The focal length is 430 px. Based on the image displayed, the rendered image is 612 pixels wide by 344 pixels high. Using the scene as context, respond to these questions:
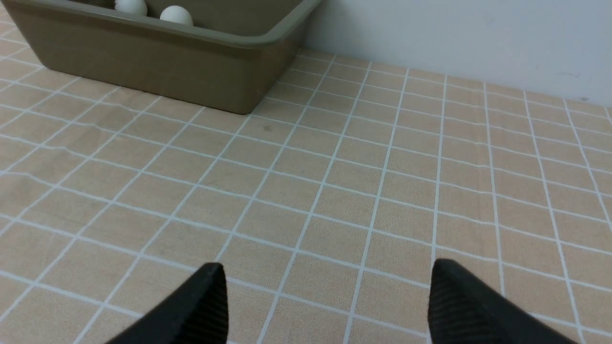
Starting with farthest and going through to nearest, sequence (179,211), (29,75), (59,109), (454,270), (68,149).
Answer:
(29,75), (59,109), (68,149), (179,211), (454,270)

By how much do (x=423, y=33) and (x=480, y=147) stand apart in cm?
18.9

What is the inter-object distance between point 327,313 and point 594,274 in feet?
0.660

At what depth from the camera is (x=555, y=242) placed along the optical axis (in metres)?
0.340

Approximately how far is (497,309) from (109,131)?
0.387 meters

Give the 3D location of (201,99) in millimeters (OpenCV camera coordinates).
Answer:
(-115, -82, 439)

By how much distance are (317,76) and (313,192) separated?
0.221m

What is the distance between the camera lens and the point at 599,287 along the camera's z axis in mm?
308

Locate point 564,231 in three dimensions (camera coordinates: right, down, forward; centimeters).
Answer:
(20.0, 4.2, 35.0)

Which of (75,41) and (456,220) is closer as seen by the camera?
(456,220)

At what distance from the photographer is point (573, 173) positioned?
1.370 feet

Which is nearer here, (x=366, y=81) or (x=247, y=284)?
(x=247, y=284)

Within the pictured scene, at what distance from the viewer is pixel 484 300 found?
92mm

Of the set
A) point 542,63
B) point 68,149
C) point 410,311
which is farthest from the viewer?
point 542,63

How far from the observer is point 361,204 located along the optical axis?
1.159ft

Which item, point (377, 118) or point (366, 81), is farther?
point (366, 81)

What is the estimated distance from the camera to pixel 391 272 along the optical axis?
0.301 meters

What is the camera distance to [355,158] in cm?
40.2

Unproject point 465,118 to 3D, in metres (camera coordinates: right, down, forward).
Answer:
(0.167, -0.069, 0.483)

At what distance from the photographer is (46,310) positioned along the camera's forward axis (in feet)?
0.836

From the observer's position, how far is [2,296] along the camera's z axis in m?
0.258

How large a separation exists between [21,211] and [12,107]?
156 millimetres

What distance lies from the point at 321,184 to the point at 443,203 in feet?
0.340
